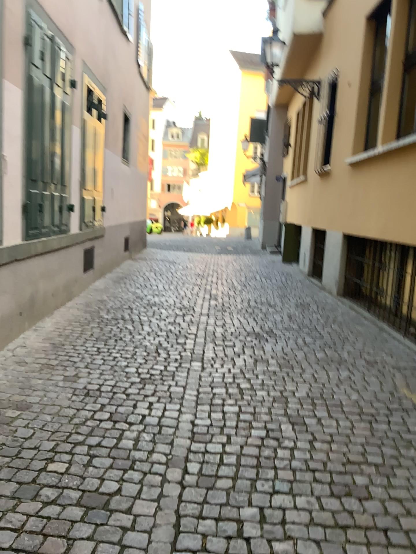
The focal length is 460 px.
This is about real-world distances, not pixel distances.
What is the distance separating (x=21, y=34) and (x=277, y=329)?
3.57m

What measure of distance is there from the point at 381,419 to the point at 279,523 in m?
1.39

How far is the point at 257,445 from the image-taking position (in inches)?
103

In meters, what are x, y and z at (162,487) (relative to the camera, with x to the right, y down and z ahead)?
(-0.21, 1.02, 2.19)

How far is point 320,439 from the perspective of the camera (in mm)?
2693

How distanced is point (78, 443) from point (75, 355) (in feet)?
4.74

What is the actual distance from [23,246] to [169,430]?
221 cm

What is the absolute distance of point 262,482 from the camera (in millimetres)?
2252

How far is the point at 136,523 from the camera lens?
1.91m

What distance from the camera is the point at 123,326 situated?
470 cm

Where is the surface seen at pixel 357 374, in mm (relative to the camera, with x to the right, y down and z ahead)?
(1266, 873, 3912)

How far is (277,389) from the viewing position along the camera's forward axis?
11.3ft

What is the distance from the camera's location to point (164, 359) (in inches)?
156

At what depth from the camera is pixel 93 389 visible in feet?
10.6

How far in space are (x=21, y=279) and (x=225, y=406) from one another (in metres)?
2.15

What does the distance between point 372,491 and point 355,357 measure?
2256 mm

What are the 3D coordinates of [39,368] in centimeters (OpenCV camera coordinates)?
(-127, 73, 351)

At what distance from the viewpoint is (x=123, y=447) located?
8.20ft
